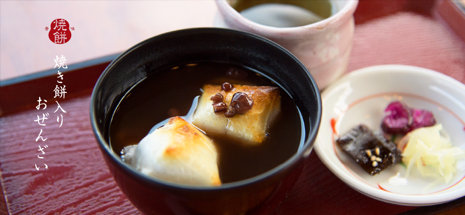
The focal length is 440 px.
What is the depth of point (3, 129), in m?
0.285
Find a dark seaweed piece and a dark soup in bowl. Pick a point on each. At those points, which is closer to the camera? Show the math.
Dark seaweed piece: at (369, 149), depth ≈ 26.7 cm
Dark soup in bowl: at (228, 146), depth ≈ 22.5 cm
Depths: 22.5 < 26.7
Closer: dark soup in bowl
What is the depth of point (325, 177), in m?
0.264
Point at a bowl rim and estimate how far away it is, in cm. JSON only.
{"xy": [227, 185], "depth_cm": 17.8}
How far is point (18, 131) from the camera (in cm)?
28.5
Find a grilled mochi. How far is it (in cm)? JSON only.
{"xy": [177, 154], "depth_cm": 19.6}
